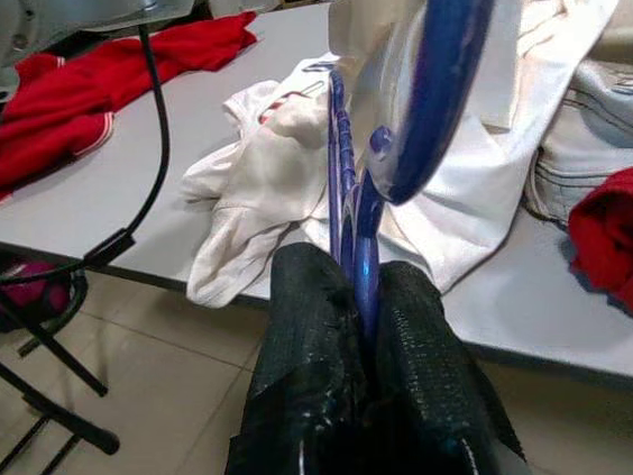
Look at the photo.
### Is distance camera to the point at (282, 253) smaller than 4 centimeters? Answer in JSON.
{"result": false}

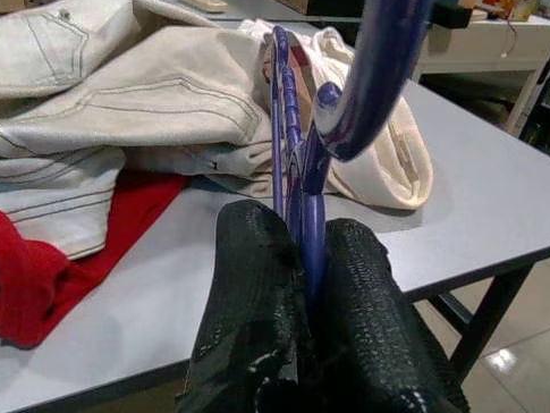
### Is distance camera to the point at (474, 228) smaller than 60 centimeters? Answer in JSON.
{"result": true}

